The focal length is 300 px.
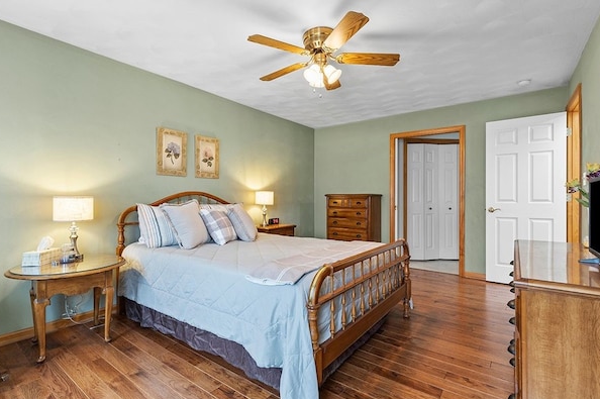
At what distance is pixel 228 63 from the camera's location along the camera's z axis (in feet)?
9.91

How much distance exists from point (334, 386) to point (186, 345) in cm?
121

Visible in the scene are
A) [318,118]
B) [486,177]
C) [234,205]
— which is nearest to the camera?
[234,205]

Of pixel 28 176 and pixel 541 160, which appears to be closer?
pixel 28 176

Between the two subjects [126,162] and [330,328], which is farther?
[126,162]

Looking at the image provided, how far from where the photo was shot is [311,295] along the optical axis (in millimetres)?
1609

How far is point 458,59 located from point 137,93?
10.8 feet

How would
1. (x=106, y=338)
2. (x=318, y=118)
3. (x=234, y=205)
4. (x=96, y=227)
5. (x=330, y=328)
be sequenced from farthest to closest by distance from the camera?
(x=318, y=118), (x=234, y=205), (x=96, y=227), (x=106, y=338), (x=330, y=328)

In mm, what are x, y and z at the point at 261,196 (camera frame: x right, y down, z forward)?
(-572, -44, 4376)

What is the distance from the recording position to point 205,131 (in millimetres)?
3841

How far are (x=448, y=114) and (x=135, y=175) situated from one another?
14.1 feet

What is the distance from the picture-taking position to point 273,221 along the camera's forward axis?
4.82 m

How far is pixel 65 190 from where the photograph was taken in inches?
103

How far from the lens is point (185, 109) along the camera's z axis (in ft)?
11.8

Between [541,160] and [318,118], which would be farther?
[318,118]

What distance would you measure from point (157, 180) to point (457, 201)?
521 centimetres

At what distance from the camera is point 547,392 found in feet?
3.72

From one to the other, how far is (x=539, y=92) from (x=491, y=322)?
3020 millimetres

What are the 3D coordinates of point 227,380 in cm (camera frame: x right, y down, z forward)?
(-46, 114, 189)

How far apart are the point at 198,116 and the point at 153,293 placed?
2224 millimetres

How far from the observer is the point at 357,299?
2140 mm

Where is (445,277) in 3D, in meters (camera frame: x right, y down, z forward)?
(2.12, 1.13, 4.45)

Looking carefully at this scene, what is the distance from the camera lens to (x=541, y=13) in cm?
227
